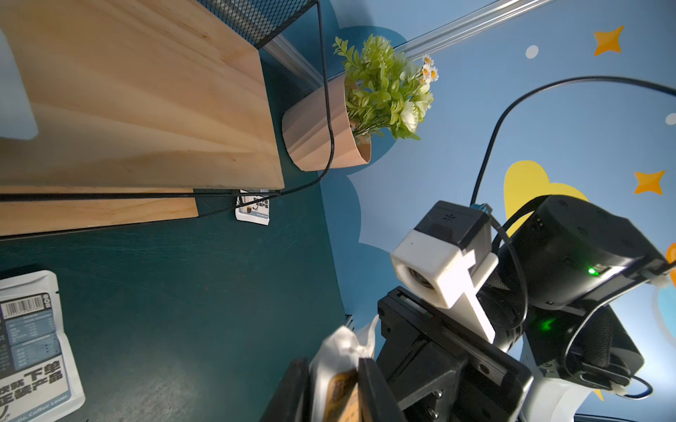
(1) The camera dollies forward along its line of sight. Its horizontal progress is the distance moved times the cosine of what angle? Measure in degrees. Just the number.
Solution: 23
